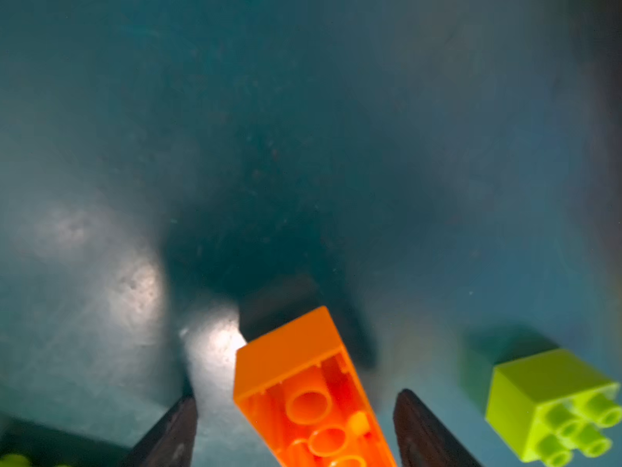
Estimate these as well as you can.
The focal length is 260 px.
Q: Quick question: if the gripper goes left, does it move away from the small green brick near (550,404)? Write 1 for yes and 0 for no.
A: 1
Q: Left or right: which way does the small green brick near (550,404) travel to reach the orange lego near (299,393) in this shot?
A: left
